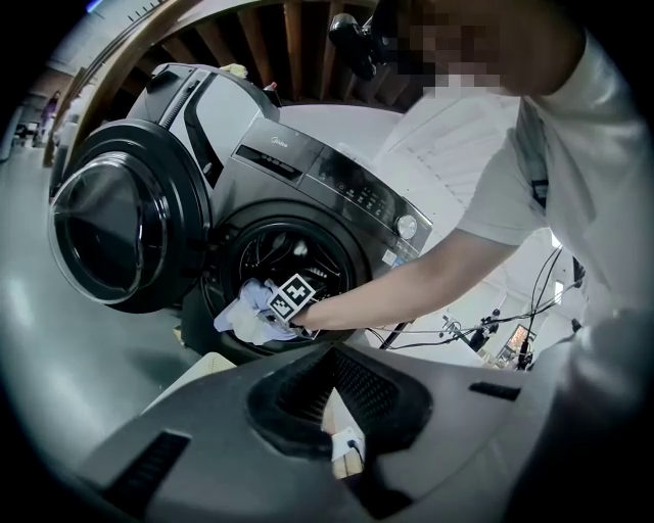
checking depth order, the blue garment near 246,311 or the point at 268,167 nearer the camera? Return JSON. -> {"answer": "point at 268,167"}
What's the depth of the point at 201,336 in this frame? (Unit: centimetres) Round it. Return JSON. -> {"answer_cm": 44}
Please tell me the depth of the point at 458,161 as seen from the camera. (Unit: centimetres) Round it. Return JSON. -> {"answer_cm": 163}
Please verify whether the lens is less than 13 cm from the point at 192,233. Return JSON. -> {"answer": false}
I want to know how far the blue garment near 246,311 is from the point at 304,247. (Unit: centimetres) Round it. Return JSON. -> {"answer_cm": 50}
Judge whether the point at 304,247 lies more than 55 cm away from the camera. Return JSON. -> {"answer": true}
